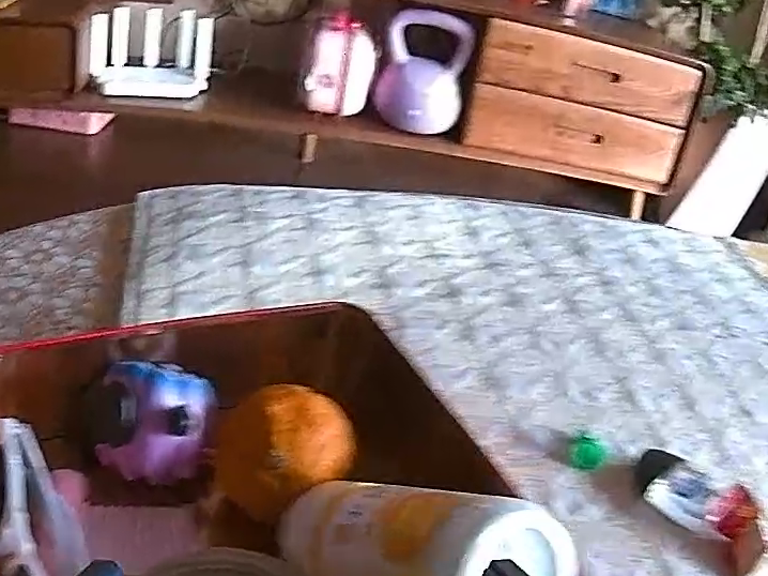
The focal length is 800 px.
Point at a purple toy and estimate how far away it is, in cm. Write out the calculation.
Location: (149, 417)
Opposite edges: (136, 480), (158, 363)
Size in the image = sqrt((158 - 136)**2 + (480 - 363)**2) = 119 px
Real size ~ 4.6 cm
Depth = focal length * real size / size in the image = 800 * 4.6 / 119 = 30.9 cm
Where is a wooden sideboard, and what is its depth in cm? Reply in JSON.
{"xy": [594, 97], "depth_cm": 157.3}
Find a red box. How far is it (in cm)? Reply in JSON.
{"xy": [333, 349], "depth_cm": 36.6}
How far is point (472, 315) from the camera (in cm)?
48.7
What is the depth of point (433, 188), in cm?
178.6
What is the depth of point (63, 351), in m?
0.31
